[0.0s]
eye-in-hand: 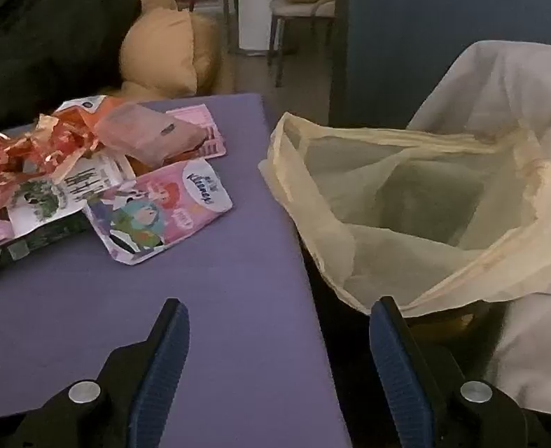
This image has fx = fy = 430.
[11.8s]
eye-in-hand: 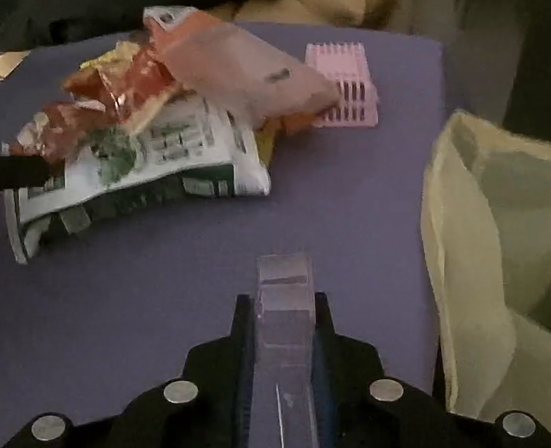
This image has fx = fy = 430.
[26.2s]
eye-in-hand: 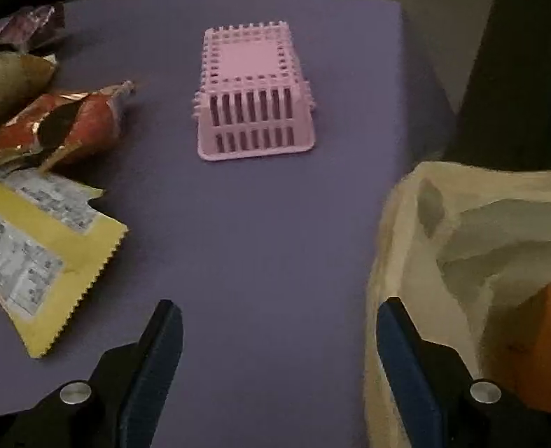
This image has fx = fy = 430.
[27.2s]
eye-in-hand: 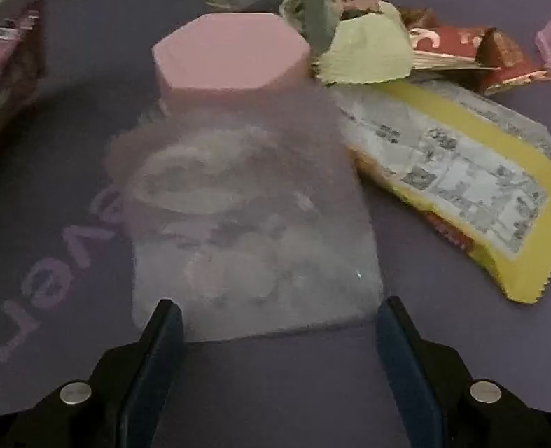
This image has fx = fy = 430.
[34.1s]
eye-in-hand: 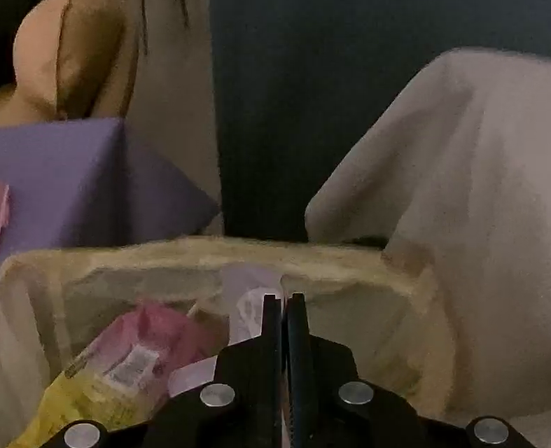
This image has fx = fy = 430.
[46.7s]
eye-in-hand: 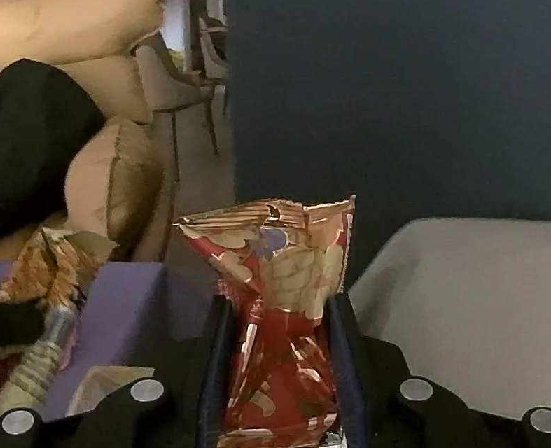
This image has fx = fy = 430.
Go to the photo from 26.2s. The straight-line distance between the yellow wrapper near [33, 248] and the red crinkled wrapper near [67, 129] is 6.0 cm.
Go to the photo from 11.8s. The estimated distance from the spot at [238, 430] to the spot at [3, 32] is 68.5 cm.
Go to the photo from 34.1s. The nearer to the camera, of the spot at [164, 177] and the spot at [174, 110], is the spot at [164, 177].
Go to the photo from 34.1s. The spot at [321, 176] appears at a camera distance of 35.8 cm.
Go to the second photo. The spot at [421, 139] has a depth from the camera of 28.9 cm.
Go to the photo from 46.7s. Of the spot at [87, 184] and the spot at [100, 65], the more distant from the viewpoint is the spot at [100, 65].
